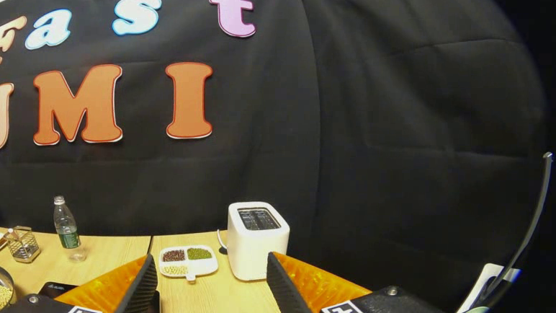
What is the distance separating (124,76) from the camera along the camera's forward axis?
0.623m

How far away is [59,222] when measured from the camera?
37.2cm

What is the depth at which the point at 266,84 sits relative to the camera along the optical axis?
89.5 cm

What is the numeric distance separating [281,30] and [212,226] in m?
0.995

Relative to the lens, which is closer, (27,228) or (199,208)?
(27,228)

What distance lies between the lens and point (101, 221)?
64.6 centimetres

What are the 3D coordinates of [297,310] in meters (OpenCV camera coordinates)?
(0.017, 0.083, 0.089)

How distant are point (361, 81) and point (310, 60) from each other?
0.275m

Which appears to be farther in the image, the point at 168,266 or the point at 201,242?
the point at 201,242

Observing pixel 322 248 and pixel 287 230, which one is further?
pixel 322 248

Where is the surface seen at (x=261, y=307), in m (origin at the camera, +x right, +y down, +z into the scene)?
(-0.005, 0.359, 0.396)

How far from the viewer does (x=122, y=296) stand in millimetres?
74

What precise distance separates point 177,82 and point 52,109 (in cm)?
48.9

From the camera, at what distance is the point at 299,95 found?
95.9 cm

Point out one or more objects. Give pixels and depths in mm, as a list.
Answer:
- toaster [256,239]: 461 mm

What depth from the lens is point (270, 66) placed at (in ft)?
2.938

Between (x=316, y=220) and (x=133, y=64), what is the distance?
1041 millimetres

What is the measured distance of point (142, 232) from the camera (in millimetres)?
726
